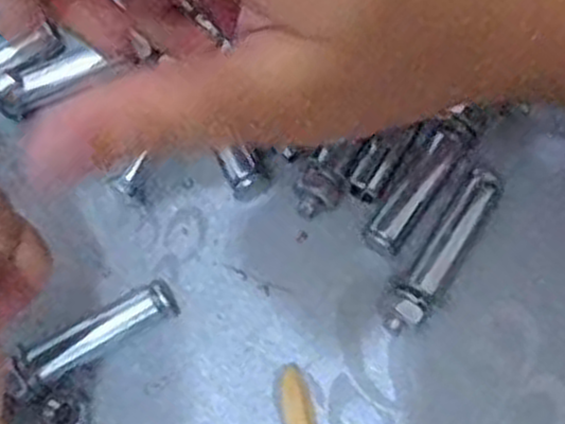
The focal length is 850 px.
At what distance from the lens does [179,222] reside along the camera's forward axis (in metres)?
0.26

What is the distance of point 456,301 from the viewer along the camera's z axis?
0.24 metres

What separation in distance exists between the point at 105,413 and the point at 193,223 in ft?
0.20

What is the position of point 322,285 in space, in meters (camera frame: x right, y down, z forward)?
(0.012, 0.022, 0.247)

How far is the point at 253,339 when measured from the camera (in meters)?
0.24

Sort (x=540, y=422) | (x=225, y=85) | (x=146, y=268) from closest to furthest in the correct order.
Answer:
(x=225, y=85) < (x=540, y=422) < (x=146, y=268)

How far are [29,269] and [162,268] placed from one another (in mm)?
61

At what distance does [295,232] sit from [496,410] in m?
0.08

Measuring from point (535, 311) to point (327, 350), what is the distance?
61 mm

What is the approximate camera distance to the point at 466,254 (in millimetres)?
242

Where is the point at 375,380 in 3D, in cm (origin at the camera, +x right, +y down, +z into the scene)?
(2.6, 4.7, 23.6)

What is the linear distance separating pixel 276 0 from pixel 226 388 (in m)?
0.12

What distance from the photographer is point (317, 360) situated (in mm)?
240

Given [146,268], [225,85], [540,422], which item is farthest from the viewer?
[146,268]

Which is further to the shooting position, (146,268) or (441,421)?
(146,268)

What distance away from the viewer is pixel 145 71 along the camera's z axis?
0.17m

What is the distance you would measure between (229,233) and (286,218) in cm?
1.8

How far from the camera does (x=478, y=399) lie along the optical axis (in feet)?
0.76

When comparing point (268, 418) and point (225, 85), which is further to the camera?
point (268, 418)

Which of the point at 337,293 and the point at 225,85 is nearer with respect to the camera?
the point at 225,85

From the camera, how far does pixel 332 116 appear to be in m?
0.19

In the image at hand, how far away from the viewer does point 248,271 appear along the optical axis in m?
0.25

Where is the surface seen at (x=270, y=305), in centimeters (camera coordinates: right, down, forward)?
(-0.3, 2.7, 24.8)
